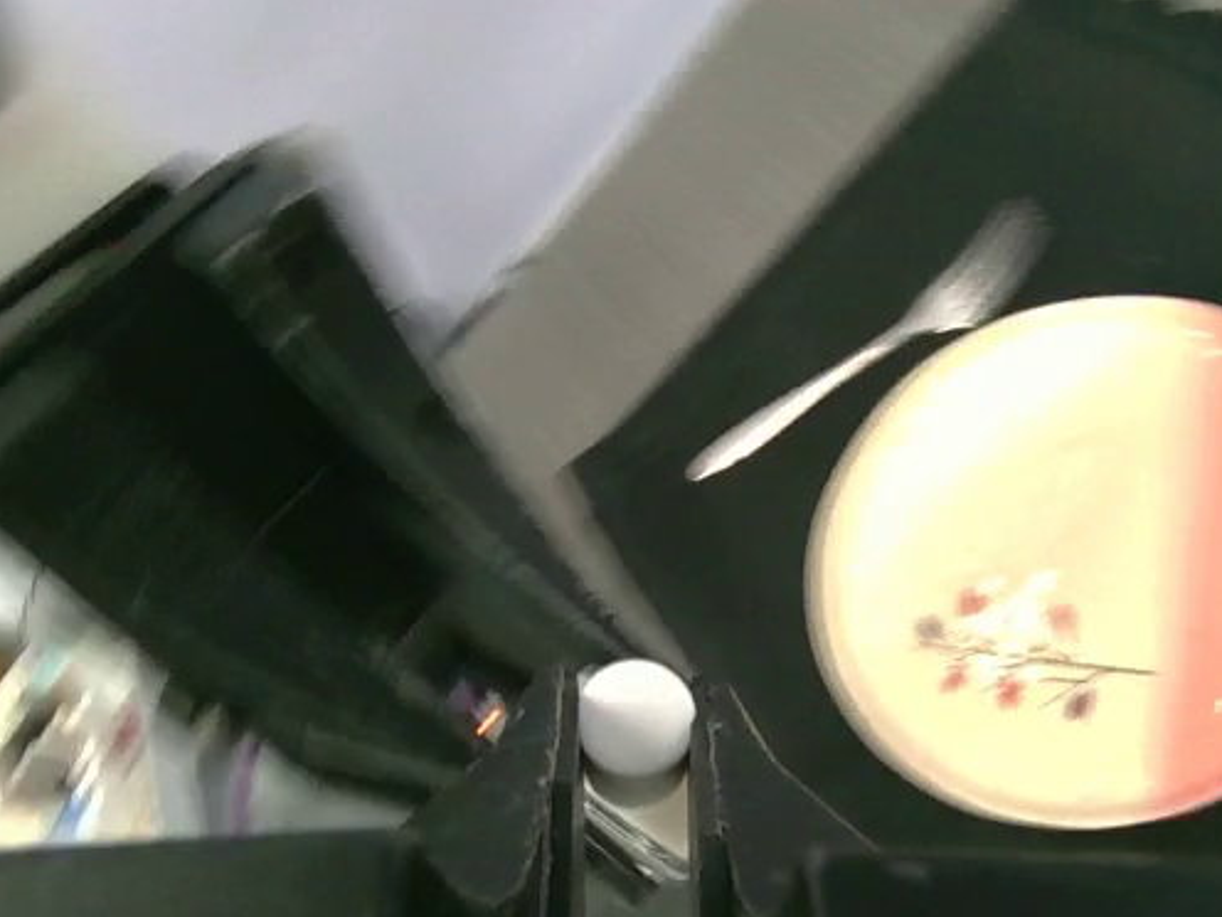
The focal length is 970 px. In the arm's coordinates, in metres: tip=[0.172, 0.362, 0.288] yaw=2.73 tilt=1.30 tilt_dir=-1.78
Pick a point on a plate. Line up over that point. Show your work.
Plate: at (1109, 558)
Going straight down, the gripper lands at: (1070, 838)
Gap right in the image ≈ 0.028 m
Gap up in the image ≈ 0.102 m
Image right, in the arm's axes = (cos(yaw), sin(yaw)) = (cos(2.73), sin(2.73)) = (-0.916, 0.400)
Image up, in the arm's axes = (-sin(yaw), cos(yaw)) = (-0.400, -0.916)
Move = gap right * image right + gap up * image up = 0.028 * (-0.916, 0.400) + 0.102 * (-0.400, -0.916) = (-0.066, -0.082) m
Target = tip + move = (0.172, 0.362) + (-0.066, -0.082) = (0.106, 0.280) m
Distance to move = sqrt((-0.066)^2 + (-0.082)^2) = 0.105 m
Lined up before the move (within 0.02 m)? 0.105 >= 0.02, so no
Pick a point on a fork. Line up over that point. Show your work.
Fork: at (999, 252)
Going straight down, the gripper lands at: (1070, 838)
Gap right in the image ≈ 0.003 m
Gap up in the image ≈ 0.256 m
Image right, in the arm's axes = (cos(yaw), sin(yaw)) = (cos(2.73), sin(2.73)) = (-0.916, 0.400)
Image up, in the arm's axes = (-sin(yaw), cos(yaw)) = (-0.400, -0.916)
Move = gap right * image right + gap up * image up = 0.003 * (-0.916, 0.400) + 0.256 * (-0.400, -0.916) = (-0.105, -0.233) m
Target = tip + move = (0.172, 0.362) + (-0.105, -0.233) = (0.067, 0.129) m
Distance to move = sqrt((-0.105)^2 + (-0.233)^2) = 0.256 m
Lined up before the move (within 0.02 m)? 0.256 >= 0.02, so no
